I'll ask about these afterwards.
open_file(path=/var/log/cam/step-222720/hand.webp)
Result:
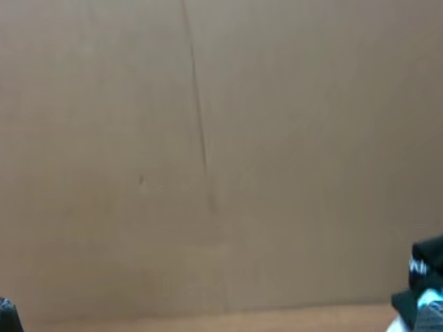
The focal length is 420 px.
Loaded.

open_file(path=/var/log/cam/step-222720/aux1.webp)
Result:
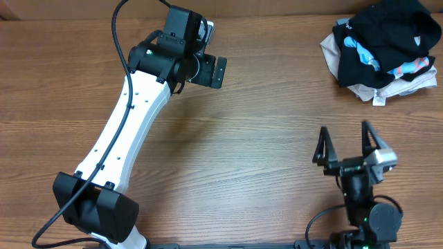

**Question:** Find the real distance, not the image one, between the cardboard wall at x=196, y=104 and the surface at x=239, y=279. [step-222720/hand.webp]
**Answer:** approximately 271 millimetres

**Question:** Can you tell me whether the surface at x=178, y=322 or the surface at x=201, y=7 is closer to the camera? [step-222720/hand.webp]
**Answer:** the surface at x=201, y=7

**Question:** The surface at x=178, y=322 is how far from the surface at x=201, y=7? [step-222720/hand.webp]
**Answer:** approximately 465 millimetres

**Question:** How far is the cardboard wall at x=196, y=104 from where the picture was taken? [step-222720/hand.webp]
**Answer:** approximately 588 millimetres

